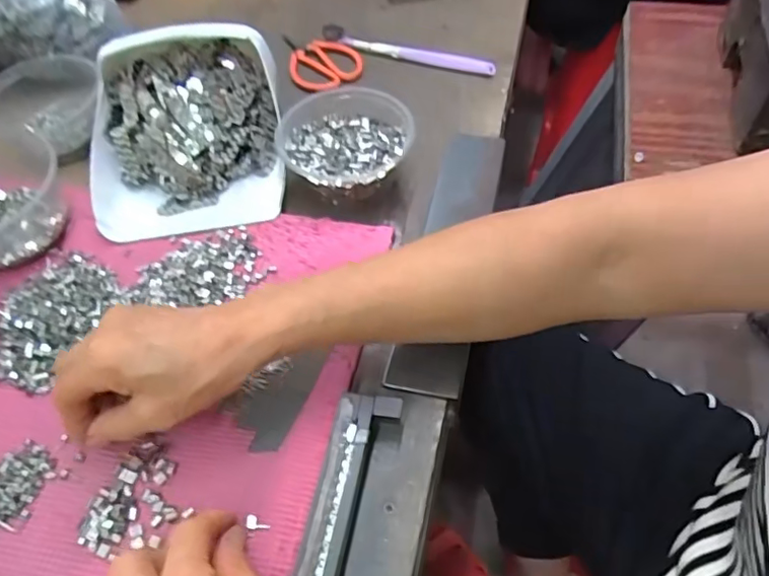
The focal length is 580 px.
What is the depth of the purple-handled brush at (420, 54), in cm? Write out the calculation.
Edge pixels: (321, 31), (495, 73)
Real size parallel to the image plane ≈ 18.1 cm
Size in pixels = √((495 - 321)² + (73 - 31)²) = 179 px
Depth = focal length · real size / size in pixels = 580 · 18.1 / 179 = 58.6 cm
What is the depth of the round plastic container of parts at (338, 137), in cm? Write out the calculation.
Edge pixels: (276, 136), (415, 136)
Real size parallel to the image plane ≈ 11.4 cm
Size in pixels = 415 - 276 = 139 px
Depth = focal length · real size / size in pixels = 580 · 11.4 / 139 = 47.6 cm
